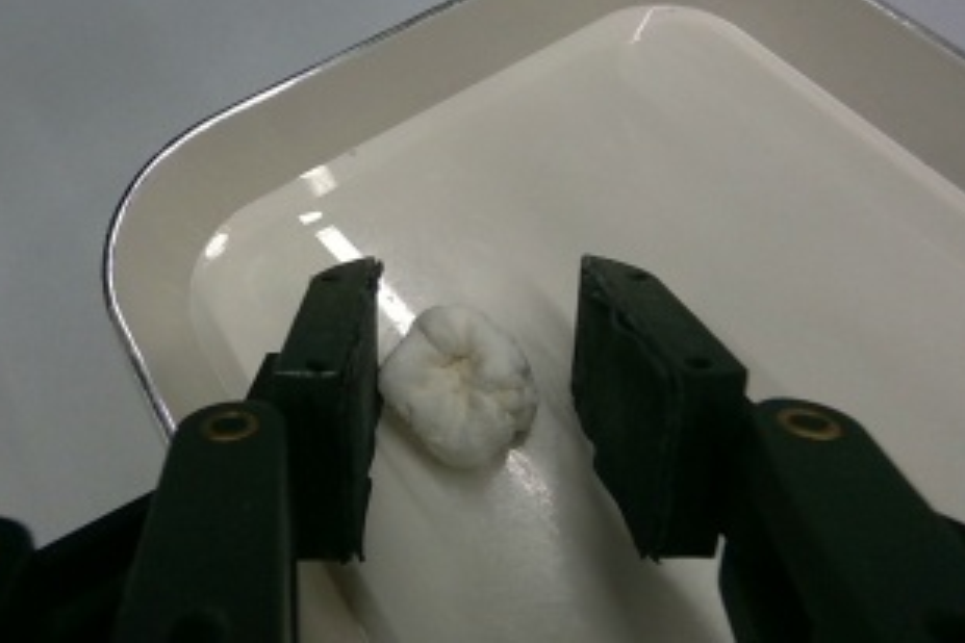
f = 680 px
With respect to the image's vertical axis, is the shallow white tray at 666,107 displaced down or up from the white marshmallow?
up
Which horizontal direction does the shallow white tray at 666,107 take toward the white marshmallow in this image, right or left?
left
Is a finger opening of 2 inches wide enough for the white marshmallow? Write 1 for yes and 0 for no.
1
